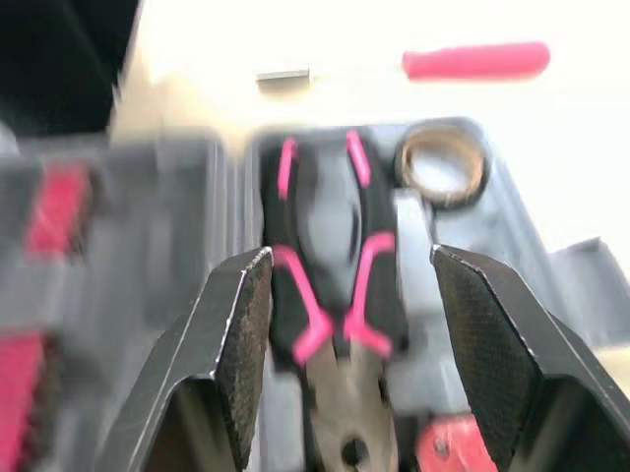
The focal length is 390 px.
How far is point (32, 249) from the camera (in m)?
0.15
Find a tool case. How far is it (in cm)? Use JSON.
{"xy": [175, 208], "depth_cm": 18.0}
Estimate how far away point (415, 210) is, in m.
0.17
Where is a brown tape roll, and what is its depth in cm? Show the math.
Location: (447, 140)
Opposite edges: (397, 166), (485, 166)
Size in the image = 485 − 397 = 88 px
Physical size ≈ 4.1 cm
Distance = focal length × physical size ÷ size in the image = 390 × 4.1 ÷ 88 = 18.2 cm
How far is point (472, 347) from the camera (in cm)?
7.7
